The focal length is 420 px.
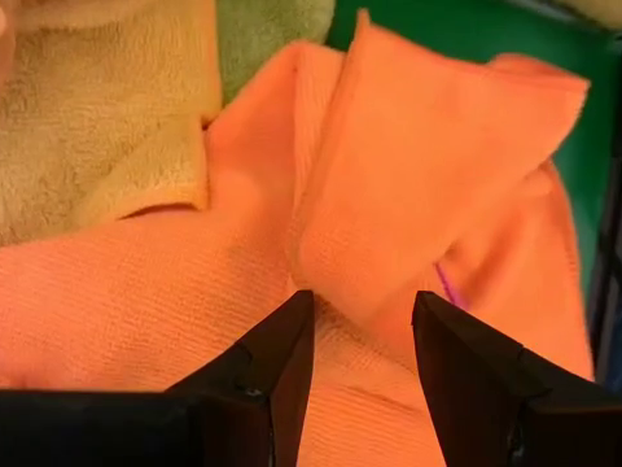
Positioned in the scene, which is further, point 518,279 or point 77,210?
point 518,279

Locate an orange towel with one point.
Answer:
(415, 169)

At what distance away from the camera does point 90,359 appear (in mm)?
120

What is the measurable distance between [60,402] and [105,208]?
4.44 inches

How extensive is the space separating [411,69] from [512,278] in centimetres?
9.0

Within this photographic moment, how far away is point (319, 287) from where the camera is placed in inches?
4.96

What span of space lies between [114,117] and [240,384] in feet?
0.395

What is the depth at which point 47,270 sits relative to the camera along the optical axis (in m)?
0.122

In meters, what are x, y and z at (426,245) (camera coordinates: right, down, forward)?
(0.037, 0.004, 0.135)

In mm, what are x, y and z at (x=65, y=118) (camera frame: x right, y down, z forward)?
(-82, -38, 140)

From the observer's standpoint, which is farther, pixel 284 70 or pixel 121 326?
pixel 284 70

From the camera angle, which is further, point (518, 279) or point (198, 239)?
point (518, 279)

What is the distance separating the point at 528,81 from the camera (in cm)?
16.4

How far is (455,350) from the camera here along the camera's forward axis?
0.076 m

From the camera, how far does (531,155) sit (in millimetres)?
154

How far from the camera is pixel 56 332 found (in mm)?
118

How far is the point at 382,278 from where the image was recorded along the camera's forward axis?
0.129 m

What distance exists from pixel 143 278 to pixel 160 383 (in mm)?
32
